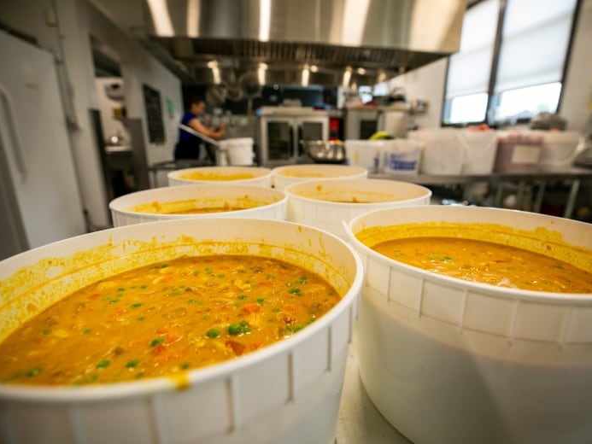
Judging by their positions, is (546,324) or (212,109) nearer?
(546,324)

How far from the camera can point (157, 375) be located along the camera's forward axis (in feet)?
1.68

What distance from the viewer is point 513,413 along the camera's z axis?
1.69 ft

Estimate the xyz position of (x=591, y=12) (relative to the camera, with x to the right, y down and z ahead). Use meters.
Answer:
(3.79, -2.68, 3.60)

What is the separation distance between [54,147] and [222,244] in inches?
120

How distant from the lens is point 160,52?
128 inches

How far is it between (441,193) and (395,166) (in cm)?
232

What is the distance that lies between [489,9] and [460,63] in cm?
92

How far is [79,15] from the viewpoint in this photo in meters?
3.18

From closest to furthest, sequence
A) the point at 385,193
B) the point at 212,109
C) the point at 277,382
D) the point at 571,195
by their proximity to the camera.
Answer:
the point at 277,382 < the point at 385,193 < the point at 571,195 < the point at 212,109

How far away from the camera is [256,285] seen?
84cm

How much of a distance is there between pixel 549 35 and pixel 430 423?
230 inches

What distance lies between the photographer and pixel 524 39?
4525mm

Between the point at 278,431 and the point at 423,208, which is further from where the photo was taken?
the point at 423,208

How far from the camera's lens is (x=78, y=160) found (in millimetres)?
3428

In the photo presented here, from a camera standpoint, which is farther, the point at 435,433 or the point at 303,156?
the point at 303,156

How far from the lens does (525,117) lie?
4.52m

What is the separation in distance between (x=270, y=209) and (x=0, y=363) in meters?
0.76

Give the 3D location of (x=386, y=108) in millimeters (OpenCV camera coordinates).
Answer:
(1357, -1705, 4287)

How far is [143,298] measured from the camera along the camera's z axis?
0.78 meters

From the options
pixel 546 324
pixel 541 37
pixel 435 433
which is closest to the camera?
pixel 546 324

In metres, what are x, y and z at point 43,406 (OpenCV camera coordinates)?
(-0.24, 0.17, 0.28)

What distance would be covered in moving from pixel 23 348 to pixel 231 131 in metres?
5.40
